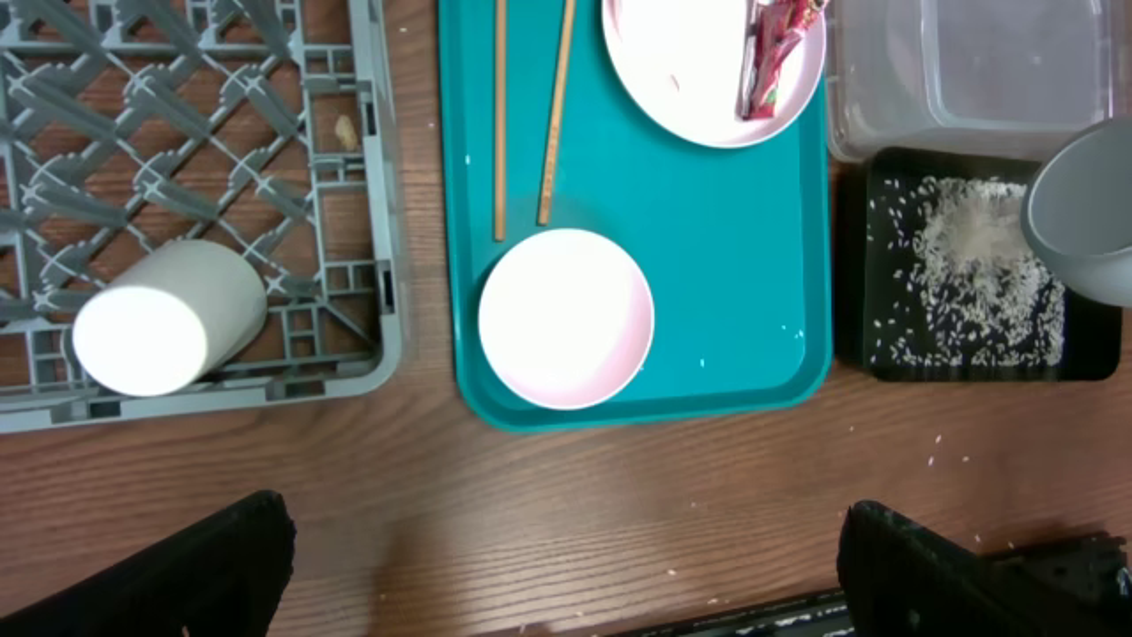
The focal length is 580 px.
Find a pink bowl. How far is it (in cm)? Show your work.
Pixel: (568, 319)
Edge pixels: (566, 230), (566, 409)
Apparent span = 409 − 230 = 179 px
Physical span ≈ 11.9 cm
Depth = focal length × physical span / apparent span = 580 × 11.9 / 179 = 38.6 cm
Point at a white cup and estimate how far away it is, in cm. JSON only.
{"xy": [179, 312], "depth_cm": 27.1}
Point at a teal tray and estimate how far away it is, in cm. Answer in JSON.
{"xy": [713, 213], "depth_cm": 45.6}
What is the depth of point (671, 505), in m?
0.457
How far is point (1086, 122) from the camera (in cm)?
53.9
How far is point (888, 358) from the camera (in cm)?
49.6
